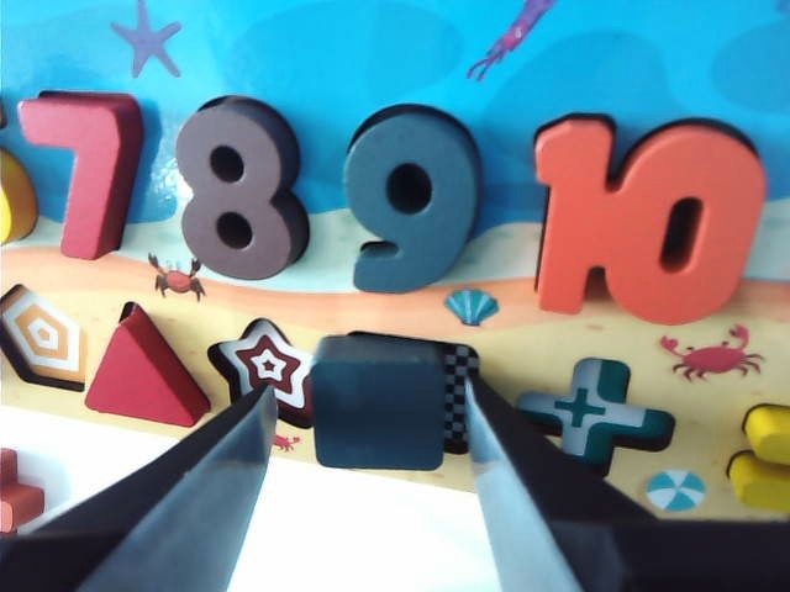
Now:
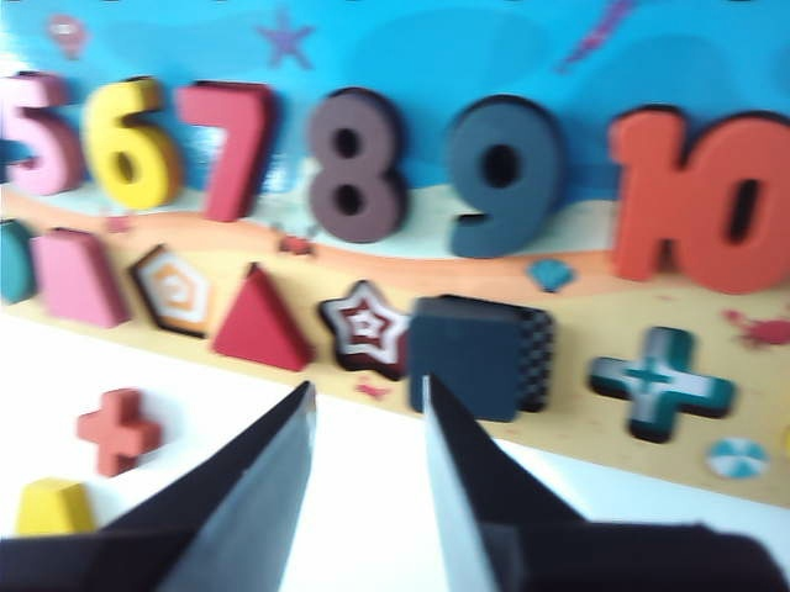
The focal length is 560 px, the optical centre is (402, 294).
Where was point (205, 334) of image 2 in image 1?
[83, 386]
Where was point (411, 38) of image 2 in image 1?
[298, 40]
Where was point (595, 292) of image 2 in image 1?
[522, 323]
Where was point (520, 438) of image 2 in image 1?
[451, 482]
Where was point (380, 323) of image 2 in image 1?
[284, 364]
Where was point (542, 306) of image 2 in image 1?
[463, 340]
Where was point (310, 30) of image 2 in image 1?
[176, 29]
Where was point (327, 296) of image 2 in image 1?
[220, 338]
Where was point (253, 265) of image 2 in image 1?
[130, 306]
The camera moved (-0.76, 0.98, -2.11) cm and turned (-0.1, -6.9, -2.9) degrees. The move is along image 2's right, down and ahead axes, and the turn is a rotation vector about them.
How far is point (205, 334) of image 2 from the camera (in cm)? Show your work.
In image 1: (83, 386)
Lens distortion: small
Without the rotation = (83, 386) rotated by (0.1, 6.9, 2.9) degrees = (163, 366)
Parallax in x = 163 - 205 = -42 px
Pixels from centre = 163 - 402 = -239 px
Depth = (focal length * move right - pixels from centre * move ahead) / parallax = (560 * (-0.76) - (-239) * (-2.11)) / (-42) = (-425.6 - 504.29) / (-42) = -929.89 / (-42) = 22.1 cm
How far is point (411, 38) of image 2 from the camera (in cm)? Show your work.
In image 1: (298, 40)
Lens distortion: small
Without the rotation = (298, 40) rotated by (0.1, 6.9, 2.9) degrees = (379, 39)
Parallax in x = 379 - 411 = -32 px
Pixels from centre = 379 - 402 = -23 px
Depth = (focal length * move right - pixels from centre * move ahead) / parallax = (560 * (-0.76) - (-23) * (-2.11)) / (-32) = (-425.6 - 48.53) / (-32) = -474.13 / (-32) = 14.8 cm
